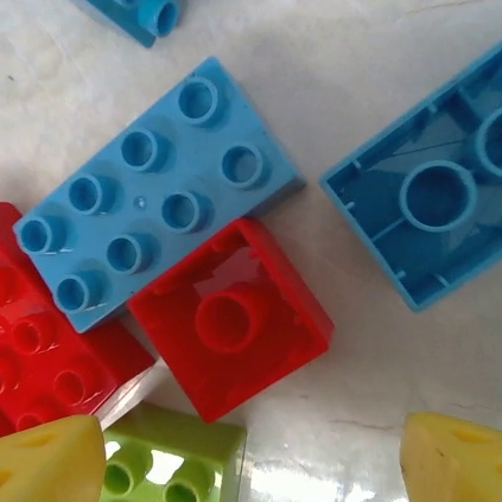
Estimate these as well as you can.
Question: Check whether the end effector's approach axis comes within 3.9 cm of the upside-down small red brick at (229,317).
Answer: yes

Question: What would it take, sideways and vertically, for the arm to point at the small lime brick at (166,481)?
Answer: The move is 1.9 cm to the left and 2.0 cm down.

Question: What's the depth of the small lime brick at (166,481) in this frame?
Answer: The depth is 10.7 cm.

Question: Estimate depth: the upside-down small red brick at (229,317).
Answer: I'd estimate 10.1 cm.

